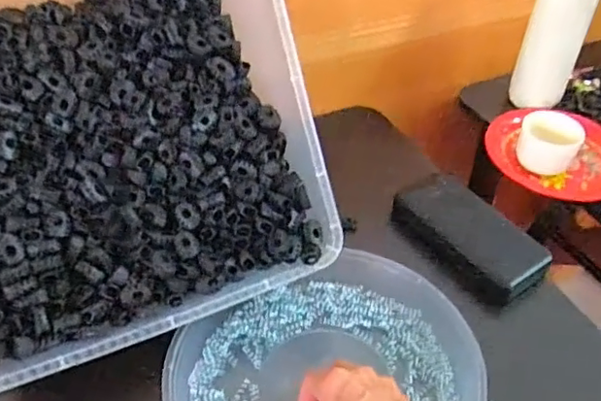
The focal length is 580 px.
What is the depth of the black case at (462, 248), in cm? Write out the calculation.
Endpoints: (410, 185), (530, 288)
Actual size ~ 15.8 cm
Size in the image = sqrt((530 - 410)**2 + (288 - 185)**2) = 158 px
Distance from the camera = focal length * actual size / size in the image = 580 * 15.8 / 158 = 58.0 cm
